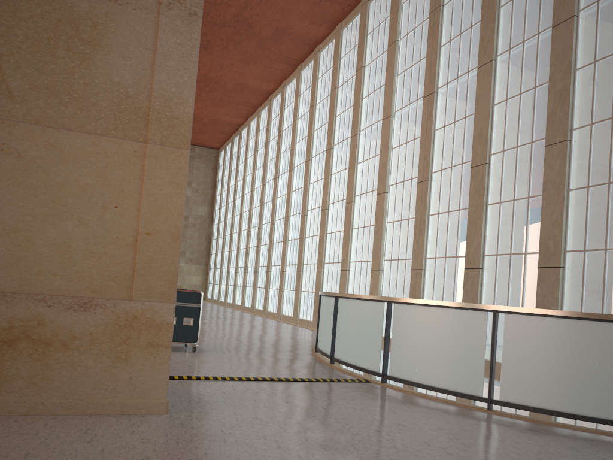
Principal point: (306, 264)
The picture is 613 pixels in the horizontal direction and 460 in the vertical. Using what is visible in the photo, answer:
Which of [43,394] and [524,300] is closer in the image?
[43,394]

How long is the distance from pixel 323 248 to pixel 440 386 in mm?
20584

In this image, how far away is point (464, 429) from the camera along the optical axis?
7.45 meters

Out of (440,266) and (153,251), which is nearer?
(153,251)

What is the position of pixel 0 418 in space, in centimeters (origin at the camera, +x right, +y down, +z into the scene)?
(-356, 178, 615)

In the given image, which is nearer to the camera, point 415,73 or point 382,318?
point 382,318

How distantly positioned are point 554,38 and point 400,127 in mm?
8617

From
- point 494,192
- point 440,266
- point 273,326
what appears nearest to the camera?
point 494,192

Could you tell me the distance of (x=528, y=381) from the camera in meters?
8.48

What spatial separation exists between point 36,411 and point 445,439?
5.09 meters

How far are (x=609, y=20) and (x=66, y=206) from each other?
46.5 ft

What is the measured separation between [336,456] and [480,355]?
13.9ft

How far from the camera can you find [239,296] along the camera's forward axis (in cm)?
4716

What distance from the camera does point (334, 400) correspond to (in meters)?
8.72

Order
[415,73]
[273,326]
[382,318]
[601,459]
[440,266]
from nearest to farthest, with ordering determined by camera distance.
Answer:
1. [601,459]
2. [382,318]
3. [440,266]
4. [415,73]
5. [273,326]

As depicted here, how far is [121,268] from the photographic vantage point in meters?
6.83

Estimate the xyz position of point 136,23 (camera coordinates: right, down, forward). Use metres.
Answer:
(-2.23, -3.17, 6.95)

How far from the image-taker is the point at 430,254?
66.6 ft

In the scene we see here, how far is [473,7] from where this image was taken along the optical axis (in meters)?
19.2

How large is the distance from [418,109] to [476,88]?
156 inches

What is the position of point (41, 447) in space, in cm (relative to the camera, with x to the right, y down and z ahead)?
(-264, 181, 527)

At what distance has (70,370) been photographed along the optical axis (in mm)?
6564

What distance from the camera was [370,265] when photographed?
2472 cm
